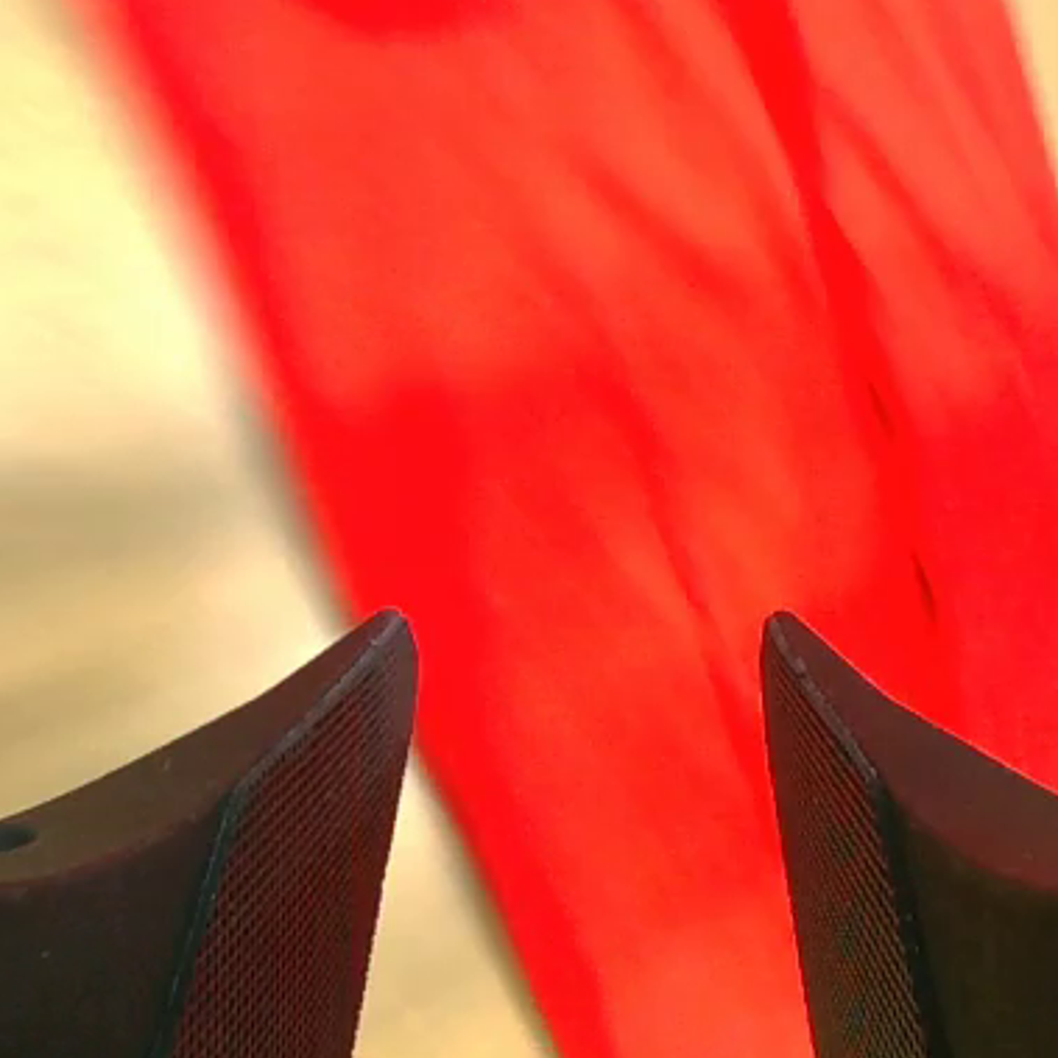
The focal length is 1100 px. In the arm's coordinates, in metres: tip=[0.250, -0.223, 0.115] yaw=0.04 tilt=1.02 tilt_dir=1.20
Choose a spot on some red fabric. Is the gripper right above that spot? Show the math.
Red fabric: pixel (609, 140)
Where the gripper would land: (339, 596)
Offset right in the picture ~ 0.065 m
Offset up in the picture ~ 0.109 m
Picture right, in the arm's axes = (cos(yaw), sin(yaw)) = (cos(0.04), sin(0.04)) = (0.999, 0.040)
Picture up, in the arm's axes = (-sin(yaw), cos(yaw)) = (-0.040, 0.999)
Move = offset right * picture right + offset up * picture up = 0.065 * (0.999, 0.040) + 0.109 * (-0.040, 0.999) = (0.061, 0.111) m
Target = tip + move = (0.250, -0.223) + (0.061, 0.111) = (0.311, -0.112) m
Length of the move = sqrt(0.061**2 + 0.111**2) = 0.127 m
Lined up (within 0.02 m)? 0.127 >= 0.02, so no
